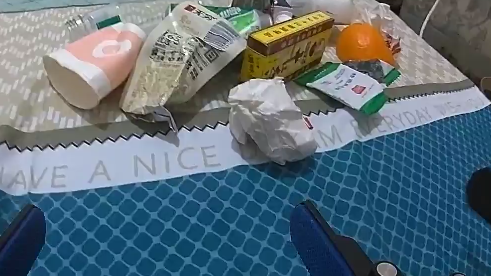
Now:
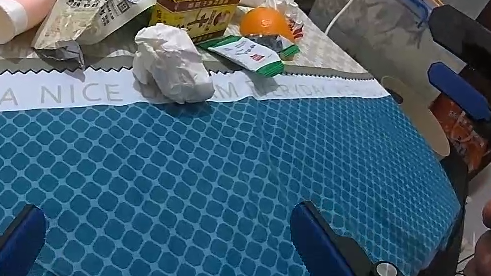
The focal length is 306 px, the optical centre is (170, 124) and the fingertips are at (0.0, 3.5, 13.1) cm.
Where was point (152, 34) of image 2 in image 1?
[246, 93]
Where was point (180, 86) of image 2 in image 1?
[280, 149]
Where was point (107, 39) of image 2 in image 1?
[198, 92]
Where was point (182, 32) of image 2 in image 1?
[278, 86]
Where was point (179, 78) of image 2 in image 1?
[279, 141]
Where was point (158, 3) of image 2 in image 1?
[248, 46]
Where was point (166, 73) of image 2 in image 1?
[265, 137]
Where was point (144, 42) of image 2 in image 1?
[238, 104]
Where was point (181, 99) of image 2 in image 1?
[282, 161]
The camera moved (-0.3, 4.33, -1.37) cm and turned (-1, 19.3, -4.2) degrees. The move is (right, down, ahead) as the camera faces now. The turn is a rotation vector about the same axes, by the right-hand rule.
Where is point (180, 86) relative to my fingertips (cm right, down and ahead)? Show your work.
Same point in image 1: (280, 149)
Lens distortion: small
Corrected for the turn = (280, 149) rotated by (1, -19.3, 4.2) degrees = (171, 146)
Parallax in y = 146 − 86 = 60 px
Pixels from centre = 146 − 124 = 22 px
Depth = (focal length × move down − pixels from centre × move ahead) / parallax = (306 × 4.33 − 22 × (-1.37)) / 60 = (1324.98 − (-30.14)) / 60 = 1355.12 / 60 = 22.6 cm
Right of the camera = (x − centre x) × depth / focal length = (180 − 170) × 22.6 / 306 = 0.7 cm
Down from the camera = (y − centre y) × depth / focal length = (86 − 124) × 22.6 / 306 = -2.8 cm
From the fingertips = (right, down, depth) − fingertips = (0.7, -2.8, 22.6) − (0.0, 3.5, 13.1) = (0.7, -6.3, 9.5) cm
Between the fingers? no
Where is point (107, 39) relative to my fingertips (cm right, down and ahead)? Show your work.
Same point in image 1: (198, 92)
Lens distortion: too large to triangulate
Depth by eye ≈ 28.1 cm
Right of the camera ≈ -6.1 cm
Down from the camera ≈ -8.2 cm
From the fingertips = (right, down, depth) − fingertips = (-6.1, -8.2, 28.1) − (0.0, 3.5, 13.1) = (-6.1, -11.7, 15.0) cm
Between the fingers? no
